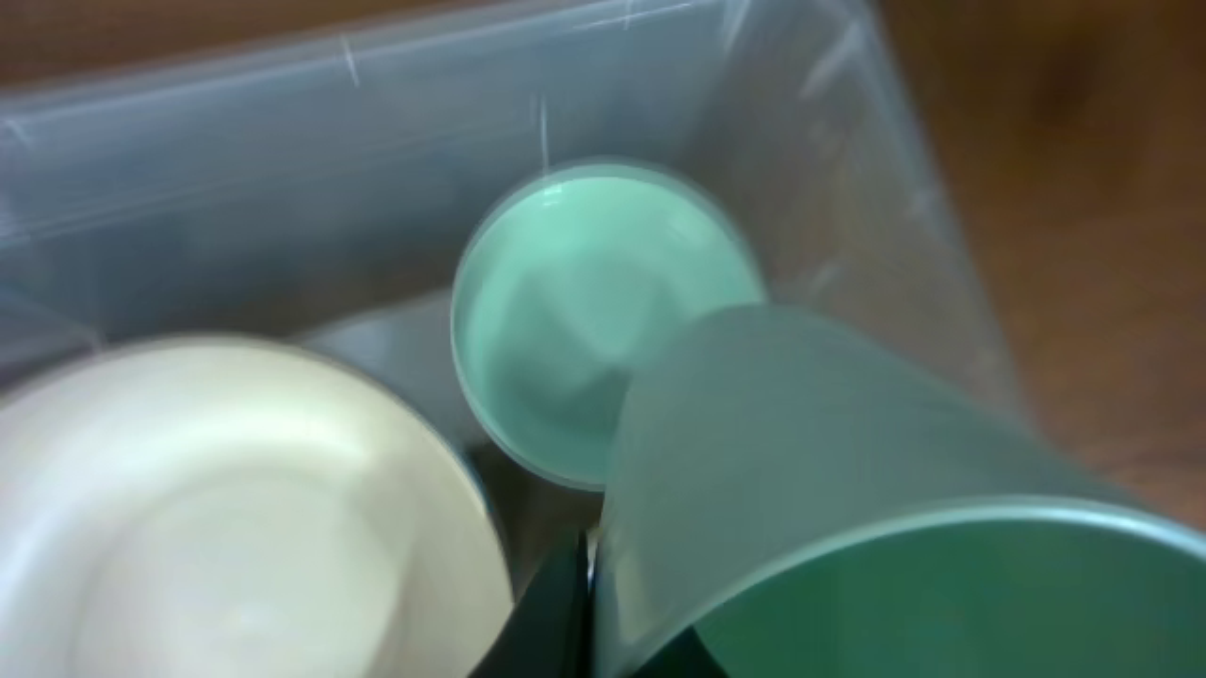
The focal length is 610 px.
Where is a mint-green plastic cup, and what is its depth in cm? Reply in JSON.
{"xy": [609, 257], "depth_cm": 28.1}
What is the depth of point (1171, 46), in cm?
38.9
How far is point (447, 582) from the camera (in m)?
0.233
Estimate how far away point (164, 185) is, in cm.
19.0
